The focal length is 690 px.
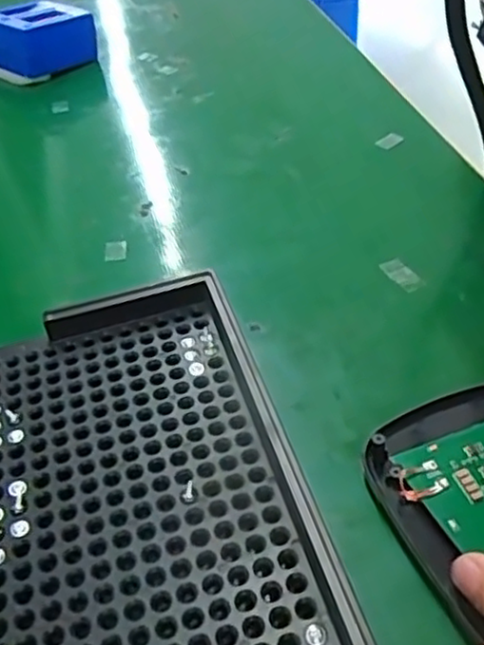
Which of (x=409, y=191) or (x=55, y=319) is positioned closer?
(x=55, y=319)

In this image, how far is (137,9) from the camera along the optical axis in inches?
19.50

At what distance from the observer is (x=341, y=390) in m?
0.215

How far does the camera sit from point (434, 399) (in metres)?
0.205

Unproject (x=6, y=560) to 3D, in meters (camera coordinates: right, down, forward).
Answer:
(-0.056, 0.057, 0.169)

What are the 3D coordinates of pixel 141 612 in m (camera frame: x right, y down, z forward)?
(-0.022, 0.064, 0.156)

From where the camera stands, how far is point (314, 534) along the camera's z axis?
0.165 m

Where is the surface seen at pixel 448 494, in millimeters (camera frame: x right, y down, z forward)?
(53, 44, 179)

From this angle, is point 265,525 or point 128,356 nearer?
point 265,525

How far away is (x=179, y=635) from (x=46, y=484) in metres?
0.055

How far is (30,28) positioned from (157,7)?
13.4cm

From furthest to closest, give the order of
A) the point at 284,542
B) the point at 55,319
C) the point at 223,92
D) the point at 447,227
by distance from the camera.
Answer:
the point at 223,92 → the point at 447,227 → the point at 55,319 → the point at 284,542

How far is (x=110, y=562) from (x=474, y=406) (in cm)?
10.9

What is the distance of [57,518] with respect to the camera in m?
0.176

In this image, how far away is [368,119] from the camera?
0.340m

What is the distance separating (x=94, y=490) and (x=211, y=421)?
3.6 centimetres

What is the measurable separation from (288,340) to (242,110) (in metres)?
0.168

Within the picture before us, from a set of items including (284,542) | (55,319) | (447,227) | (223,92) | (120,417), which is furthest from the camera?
(223,92)

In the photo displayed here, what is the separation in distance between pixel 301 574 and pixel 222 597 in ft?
0.060

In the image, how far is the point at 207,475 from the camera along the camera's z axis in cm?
18.0

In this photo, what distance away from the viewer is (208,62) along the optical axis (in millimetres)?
419

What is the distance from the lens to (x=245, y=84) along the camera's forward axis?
387mm

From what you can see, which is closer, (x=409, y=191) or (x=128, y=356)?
(x=128, y=356)
